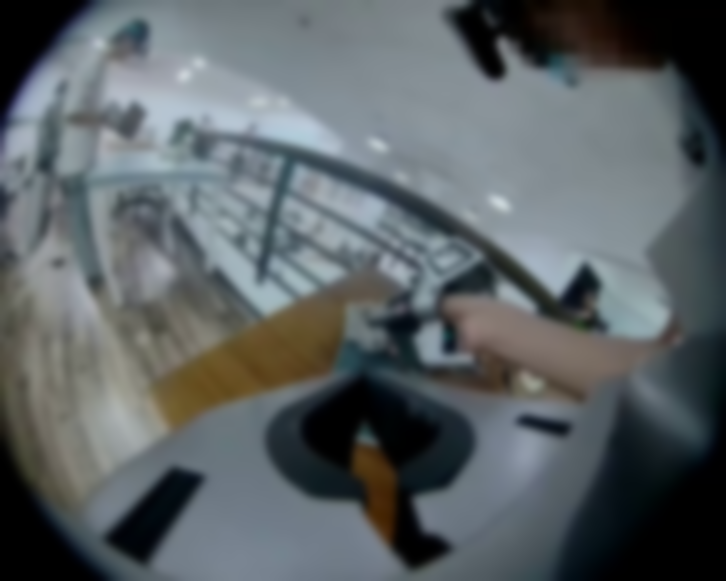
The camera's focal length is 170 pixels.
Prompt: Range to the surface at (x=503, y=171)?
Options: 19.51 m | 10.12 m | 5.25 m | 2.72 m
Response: 2.72 m

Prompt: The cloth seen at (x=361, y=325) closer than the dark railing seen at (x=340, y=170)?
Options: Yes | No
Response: Yes

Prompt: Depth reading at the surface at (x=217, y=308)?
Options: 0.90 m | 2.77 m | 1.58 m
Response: 0.90 m

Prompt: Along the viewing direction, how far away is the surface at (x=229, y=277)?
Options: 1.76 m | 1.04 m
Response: 1.04 m

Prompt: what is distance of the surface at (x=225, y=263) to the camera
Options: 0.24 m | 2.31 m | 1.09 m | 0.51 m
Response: 1.09 m

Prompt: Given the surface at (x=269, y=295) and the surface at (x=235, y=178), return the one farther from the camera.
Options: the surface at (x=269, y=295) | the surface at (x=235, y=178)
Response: the surface at (x=235, y=178)

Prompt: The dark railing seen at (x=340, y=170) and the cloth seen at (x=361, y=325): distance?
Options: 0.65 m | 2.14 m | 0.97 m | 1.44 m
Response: 0.65 m

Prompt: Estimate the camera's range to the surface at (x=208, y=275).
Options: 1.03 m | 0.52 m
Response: 1.03 m

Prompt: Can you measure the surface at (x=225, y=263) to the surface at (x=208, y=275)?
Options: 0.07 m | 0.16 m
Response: 0.16 m

